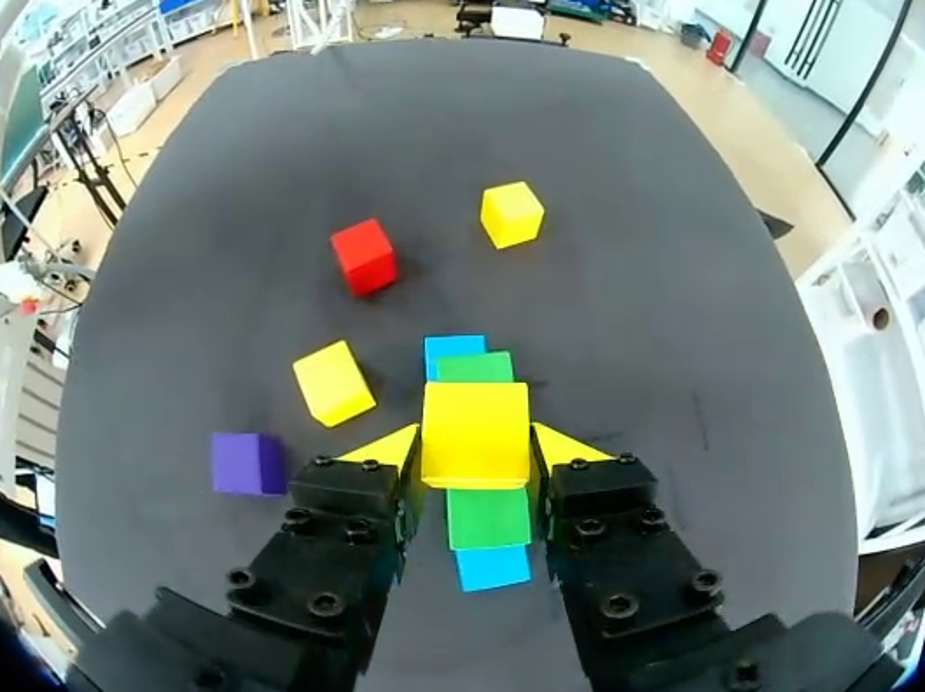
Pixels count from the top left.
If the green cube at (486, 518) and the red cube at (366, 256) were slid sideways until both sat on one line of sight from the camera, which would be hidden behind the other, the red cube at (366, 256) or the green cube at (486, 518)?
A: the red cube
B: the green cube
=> A
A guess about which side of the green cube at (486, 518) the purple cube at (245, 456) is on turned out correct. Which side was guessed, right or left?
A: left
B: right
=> A
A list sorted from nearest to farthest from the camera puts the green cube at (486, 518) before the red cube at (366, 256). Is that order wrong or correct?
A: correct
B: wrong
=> A
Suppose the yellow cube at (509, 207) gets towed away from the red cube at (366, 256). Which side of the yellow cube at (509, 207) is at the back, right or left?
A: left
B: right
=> A
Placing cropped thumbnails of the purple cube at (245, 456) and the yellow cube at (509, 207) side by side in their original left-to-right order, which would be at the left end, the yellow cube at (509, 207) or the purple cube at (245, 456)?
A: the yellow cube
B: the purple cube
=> B
